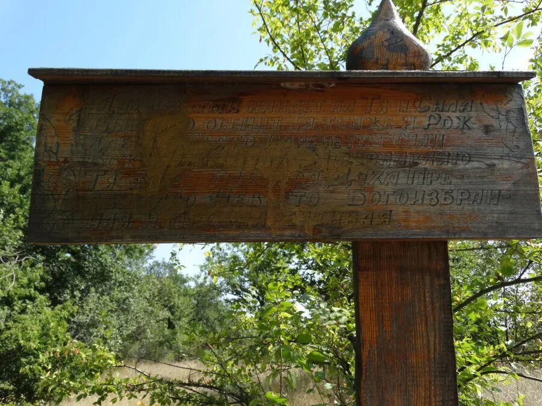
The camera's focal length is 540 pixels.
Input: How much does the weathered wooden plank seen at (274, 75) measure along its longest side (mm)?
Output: 850
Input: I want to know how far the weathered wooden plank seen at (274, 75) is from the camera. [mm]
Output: 911
